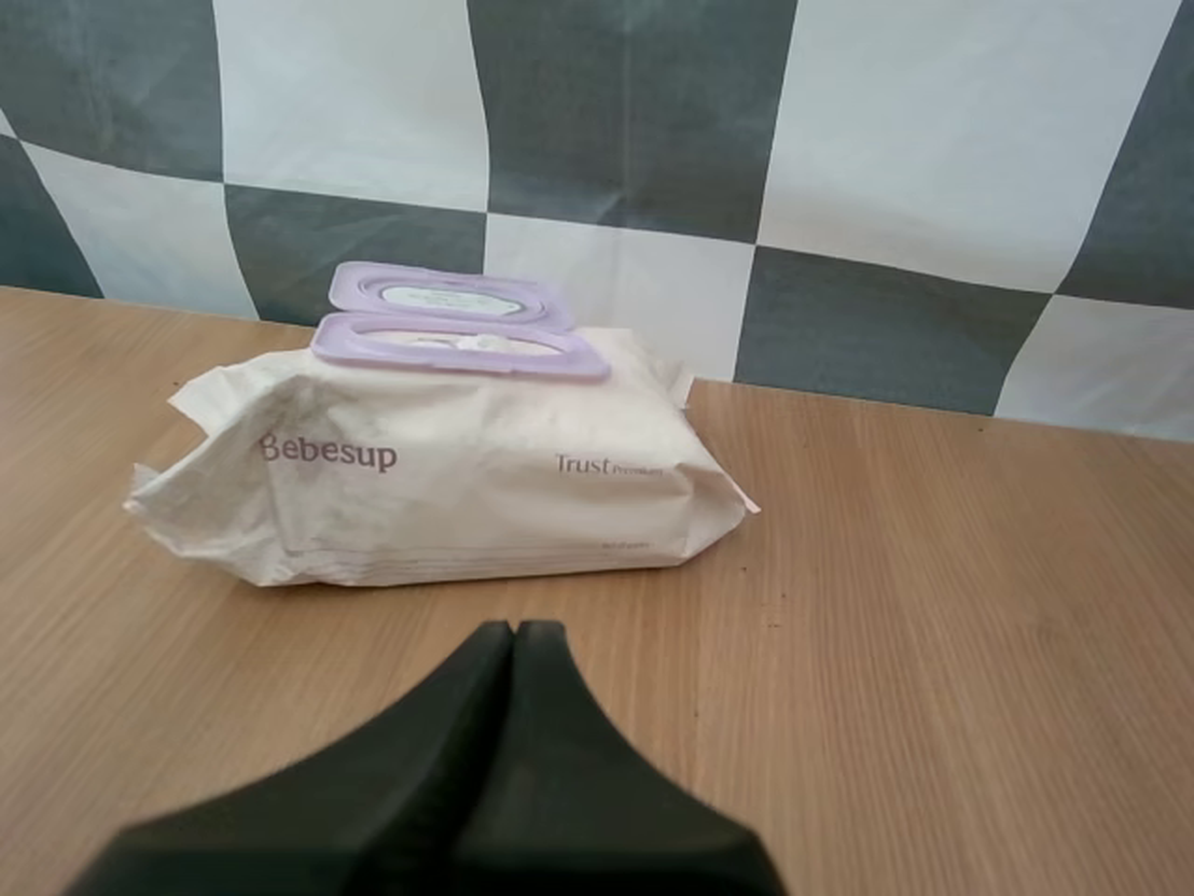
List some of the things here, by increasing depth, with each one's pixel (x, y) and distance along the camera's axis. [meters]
white wet wipes pack: [306, 467], 0.253 m
black and white checkered cloth: [984, 208], 0.357 m

